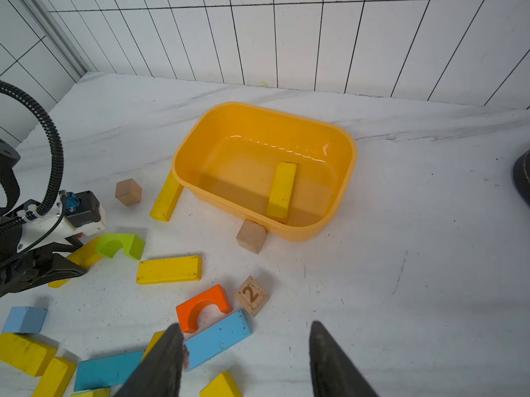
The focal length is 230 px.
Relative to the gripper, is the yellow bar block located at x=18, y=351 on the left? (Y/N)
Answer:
Y.
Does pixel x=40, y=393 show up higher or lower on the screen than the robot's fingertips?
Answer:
Lower.
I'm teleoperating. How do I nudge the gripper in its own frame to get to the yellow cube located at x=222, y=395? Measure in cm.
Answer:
Left by 2.2 cm / down by 17.8 cm / forward by 6.5 cm.
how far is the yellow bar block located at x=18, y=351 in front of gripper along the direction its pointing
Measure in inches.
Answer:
About 5.0 in.
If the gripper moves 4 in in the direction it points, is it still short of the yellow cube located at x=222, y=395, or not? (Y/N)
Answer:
N.
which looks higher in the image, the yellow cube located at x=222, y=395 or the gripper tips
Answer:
The gripper tips.
